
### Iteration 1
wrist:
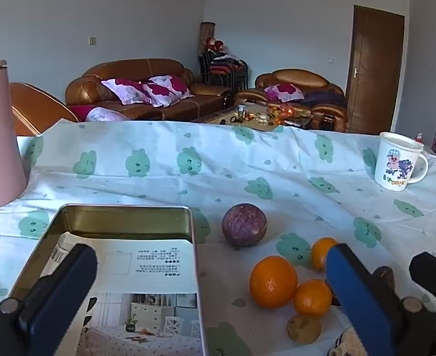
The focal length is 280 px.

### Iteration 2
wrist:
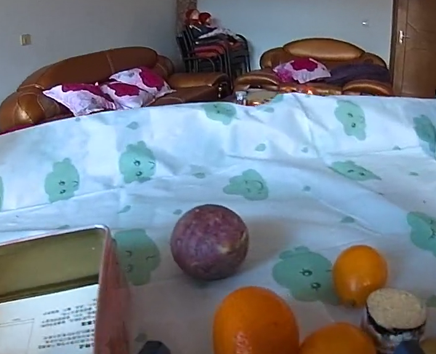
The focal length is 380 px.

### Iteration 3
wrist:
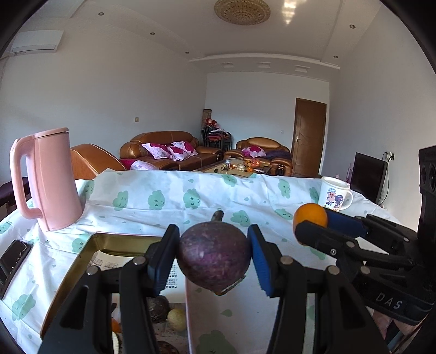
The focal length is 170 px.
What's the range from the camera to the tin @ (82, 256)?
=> Roughly 0.16 m.
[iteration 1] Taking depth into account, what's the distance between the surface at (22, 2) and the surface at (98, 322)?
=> Roughly 2.71 m.
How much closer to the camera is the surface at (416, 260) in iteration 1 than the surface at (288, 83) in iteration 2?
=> 3.34 m.
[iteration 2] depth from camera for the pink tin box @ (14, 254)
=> Roughly 0.23 m.
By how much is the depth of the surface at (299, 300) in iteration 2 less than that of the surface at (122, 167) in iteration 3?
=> 0.93 m.
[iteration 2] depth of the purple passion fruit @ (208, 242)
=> Roughly 0.22 m.
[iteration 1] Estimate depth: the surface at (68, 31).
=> Roughly 2.20 m.
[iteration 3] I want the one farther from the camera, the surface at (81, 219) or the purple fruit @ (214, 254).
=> The surface at (81, 219).
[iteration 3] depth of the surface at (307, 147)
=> Roughly 3.80 m.
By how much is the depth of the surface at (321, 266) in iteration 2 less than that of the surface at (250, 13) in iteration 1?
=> 3.82 m.
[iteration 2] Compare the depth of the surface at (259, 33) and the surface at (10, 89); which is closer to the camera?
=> The surface at (10, 89).
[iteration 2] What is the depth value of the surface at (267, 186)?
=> Roughly 0.38 m.
